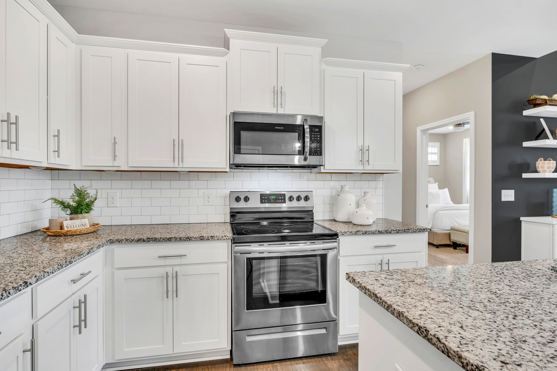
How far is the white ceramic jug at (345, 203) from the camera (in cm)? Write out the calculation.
Opposite edges: (344, 185), (344, 221)
True span ≈ 32.6 cm
Apparent span = 221 − 185 = 36 px
Focal length ≈ 310 px
Depth = focal length × true span / apparent span = 310 × 32.6 / 36 = 280.7 cm
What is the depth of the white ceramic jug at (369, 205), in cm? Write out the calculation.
Opposite edges: (358, 199), (375, 219)
True span ≈ 23.2 cm
Apparent span = √((375 − 358)² + (219 − 199)²) = 26 px
Depth = focal length × true span / apparent span = 310 × 23.2 / 26 = 276.6 cm
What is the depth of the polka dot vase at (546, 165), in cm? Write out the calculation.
Opposite edges: (535, 165), (555, 165)
True span ≈ 20.7 cm
Apparent span = 555 − 535 = 20 px
Depth = focal length × true span / apparent span = 310 × 20.7 / 20 = 320.9 cm
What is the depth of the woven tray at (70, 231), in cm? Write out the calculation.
Opposite edges: (41, 231), (100, 227)
True span ≈ 39.0 cm
Apparent span = √((100 − 41)² + (231 − 227)²) = 59 px
Depth = focal length × true span / apparent span = 310 × 39.0 / 59 = 204.9 cm
